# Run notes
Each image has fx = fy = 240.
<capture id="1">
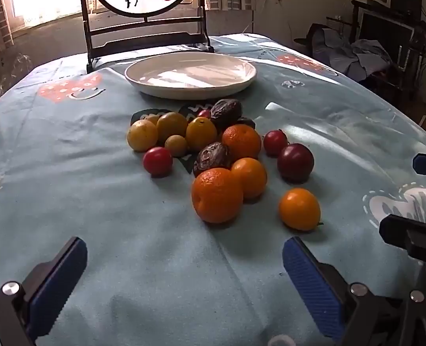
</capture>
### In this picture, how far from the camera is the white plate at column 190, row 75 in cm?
46.9

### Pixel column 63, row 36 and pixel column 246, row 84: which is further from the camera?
pixel column 63, row 36

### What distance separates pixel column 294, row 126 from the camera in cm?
32.6

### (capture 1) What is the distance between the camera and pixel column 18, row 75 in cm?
84.4

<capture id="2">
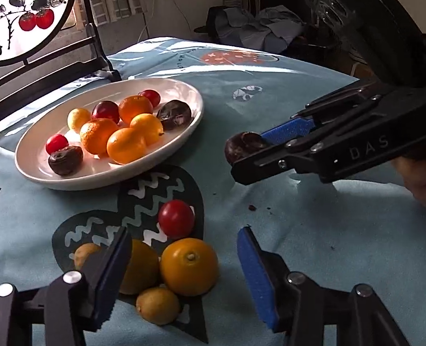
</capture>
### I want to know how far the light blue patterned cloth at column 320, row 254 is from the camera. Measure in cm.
16.2

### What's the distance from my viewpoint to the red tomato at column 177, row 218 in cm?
17.2

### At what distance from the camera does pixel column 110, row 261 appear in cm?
8.5

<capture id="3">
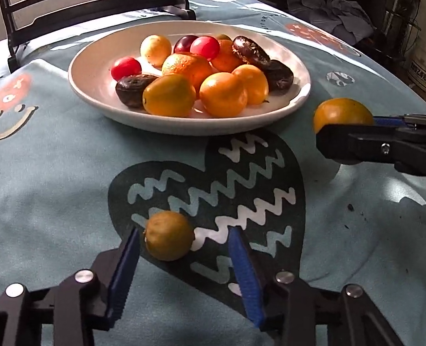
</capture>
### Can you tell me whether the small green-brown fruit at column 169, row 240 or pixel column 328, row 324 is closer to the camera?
pixel column 328, row 324

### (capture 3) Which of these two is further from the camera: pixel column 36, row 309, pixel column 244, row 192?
pixel column 244, row 192

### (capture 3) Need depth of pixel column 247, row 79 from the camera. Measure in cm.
19.9

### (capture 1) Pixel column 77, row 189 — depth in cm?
22.6

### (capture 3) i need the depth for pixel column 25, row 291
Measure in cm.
5.5

